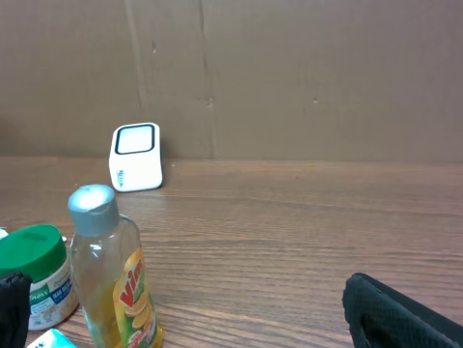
Would sliding the bottle at <108, 270> leftward in the image start closing the horizontal gap to the jar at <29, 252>?
Yes
Exchanging the bottle at <108, 270> with the jar, does the jar travel toward the image's left or right side?
Right
